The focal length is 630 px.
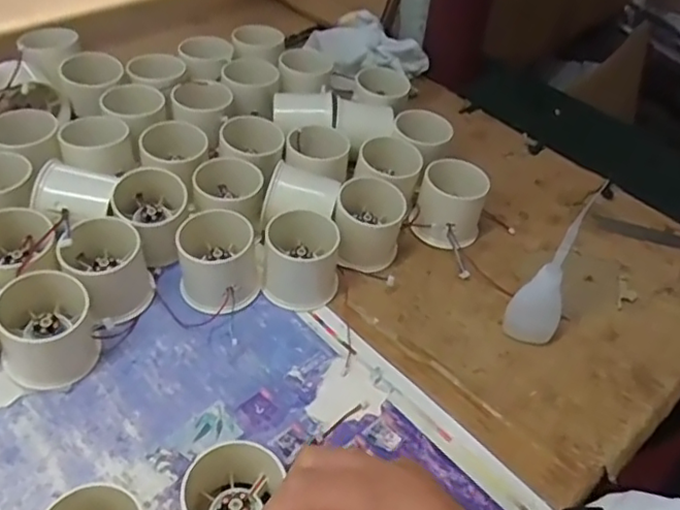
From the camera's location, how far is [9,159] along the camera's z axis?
44.0 centimetres

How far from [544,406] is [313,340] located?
157 mm

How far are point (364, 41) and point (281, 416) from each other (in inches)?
16.83

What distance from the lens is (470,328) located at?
1.458 feet

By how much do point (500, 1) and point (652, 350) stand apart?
89.7cm

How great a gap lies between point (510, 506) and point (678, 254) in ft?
0.912

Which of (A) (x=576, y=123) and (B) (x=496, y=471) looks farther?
(A) (x=576, y=123)

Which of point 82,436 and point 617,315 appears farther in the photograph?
point 617,315

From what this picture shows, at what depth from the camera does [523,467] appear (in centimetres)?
37.4

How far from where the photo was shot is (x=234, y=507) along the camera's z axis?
1.027ft

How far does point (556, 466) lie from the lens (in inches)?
14.71

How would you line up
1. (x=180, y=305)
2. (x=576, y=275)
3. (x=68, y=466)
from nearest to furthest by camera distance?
(x=68, y=466) → (x=180, y=305) → (x=576, y=275)

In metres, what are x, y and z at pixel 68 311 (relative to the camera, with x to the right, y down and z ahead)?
(-0.176, 0.036, 0.407)

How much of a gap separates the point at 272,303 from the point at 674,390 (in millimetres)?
279

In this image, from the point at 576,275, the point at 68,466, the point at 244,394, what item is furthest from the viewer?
the point at 576,275

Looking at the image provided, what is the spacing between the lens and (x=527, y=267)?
1.607 feet

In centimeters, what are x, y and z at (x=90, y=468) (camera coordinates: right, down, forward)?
(-14.0, 12.0, 35.2)

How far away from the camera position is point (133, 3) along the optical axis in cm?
75.0

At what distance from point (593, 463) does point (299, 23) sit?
0.587 m

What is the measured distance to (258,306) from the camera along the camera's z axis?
44.5 cm

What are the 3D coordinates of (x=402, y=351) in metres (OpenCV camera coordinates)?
(0.043, 0.066, 0.427)

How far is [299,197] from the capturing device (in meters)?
0.458

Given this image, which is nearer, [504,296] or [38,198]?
[38,198]
